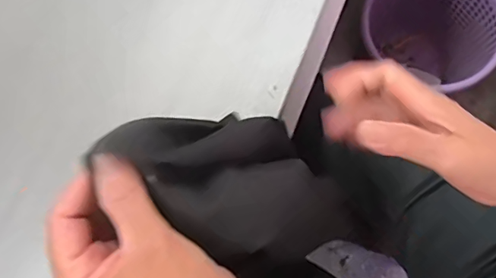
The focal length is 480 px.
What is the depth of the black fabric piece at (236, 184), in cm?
29.5
